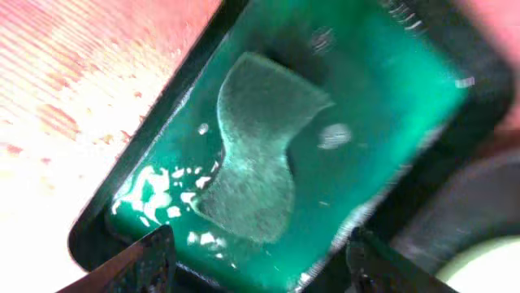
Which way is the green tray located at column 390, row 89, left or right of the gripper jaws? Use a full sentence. Aligning the TCP with the green tray located at column 390, row 89 requires a shift to the right.
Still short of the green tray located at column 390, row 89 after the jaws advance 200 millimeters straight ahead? No.
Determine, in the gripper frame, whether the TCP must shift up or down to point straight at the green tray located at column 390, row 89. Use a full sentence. In gripper coordinates, the vertical direction toward the green tray located at column 390, row 89 is up.
